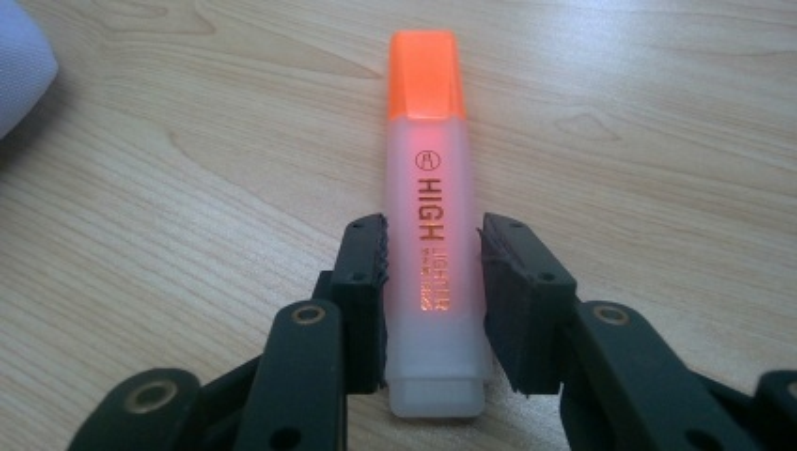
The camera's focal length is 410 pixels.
Input: Can I get the width of the orange-capped pink highlighter at x=438, y=350? I need it in inches. Format: JSON
Output: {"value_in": 0.8}
Input: How far does the camera sit from the orange-capped pink highlighter at x=438, y=350? I need it in inches. Format: JSON
Output: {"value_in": 3.1}
